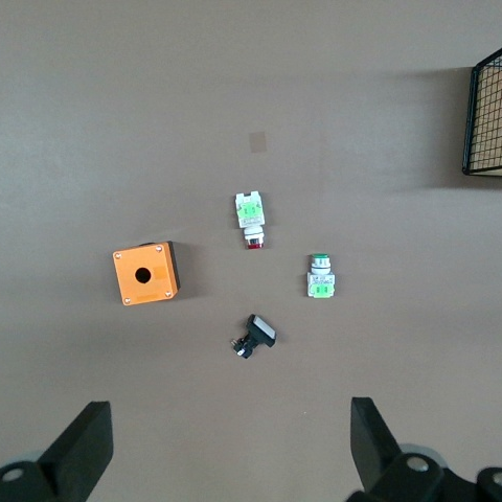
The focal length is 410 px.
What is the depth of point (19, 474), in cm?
10.3
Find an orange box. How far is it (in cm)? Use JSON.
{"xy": [145, 267], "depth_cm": 55.4}
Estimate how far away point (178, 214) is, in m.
0.609
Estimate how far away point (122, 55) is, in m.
0.577
